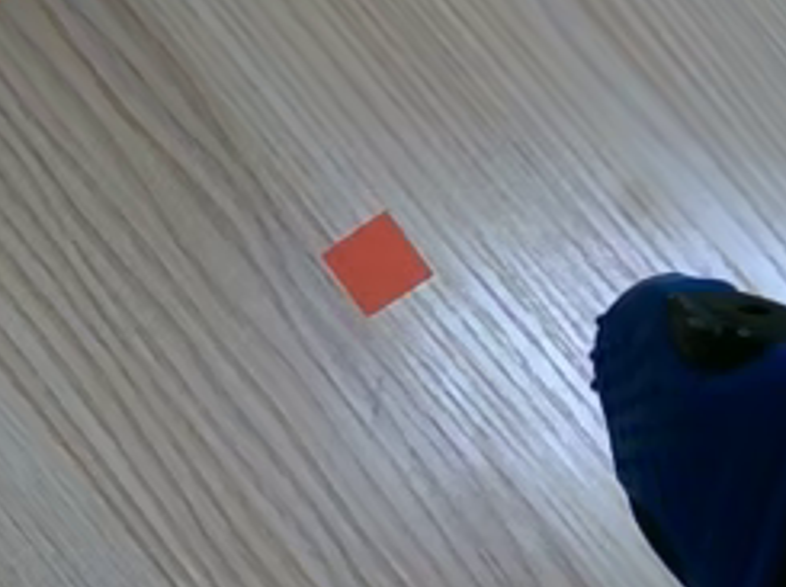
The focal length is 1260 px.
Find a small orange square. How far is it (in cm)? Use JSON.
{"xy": [373, 261], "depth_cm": 30.6}
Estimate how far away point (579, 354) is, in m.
0.308
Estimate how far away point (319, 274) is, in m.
0.303
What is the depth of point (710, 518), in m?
0.095
